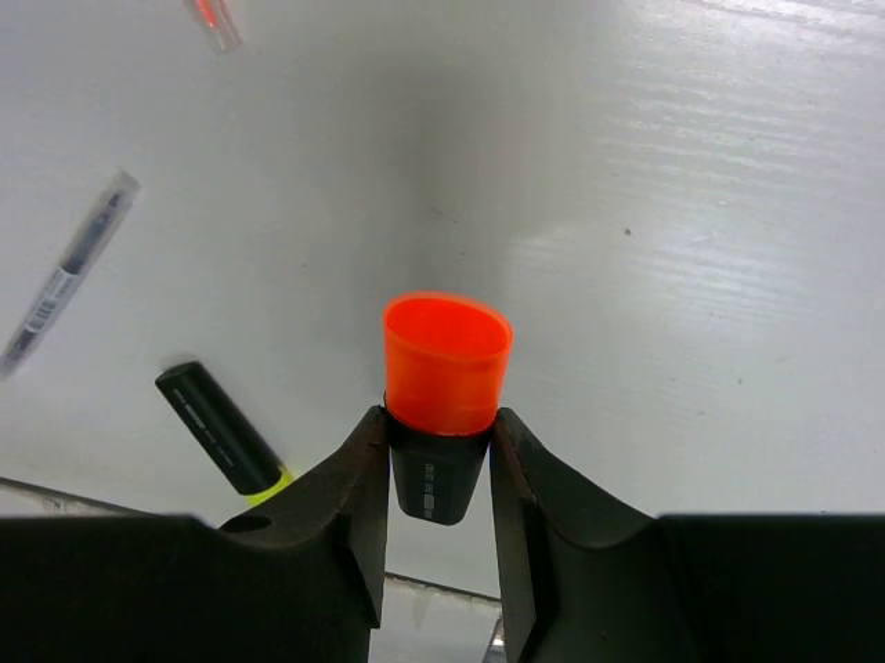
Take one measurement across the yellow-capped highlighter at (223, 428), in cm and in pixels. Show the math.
Real size ≈ 2.5 cm
Edge pixels: (202, 446), (242, 414)
Apparent size = √((242 − 202)² + (446 − 414)²) = 51 px
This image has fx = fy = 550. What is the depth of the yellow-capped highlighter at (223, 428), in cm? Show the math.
Depth = focal length × real size / apparent size = 550 × 2.5 / 51 = 27.0 cm
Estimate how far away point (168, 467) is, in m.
0.297
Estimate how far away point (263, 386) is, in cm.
24.8
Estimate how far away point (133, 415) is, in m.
0.277
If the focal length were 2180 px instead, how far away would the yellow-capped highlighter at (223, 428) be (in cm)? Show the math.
Depth = focal length × real size / apparent size = 2180 × 2.5 / 51 = 106.9 cm
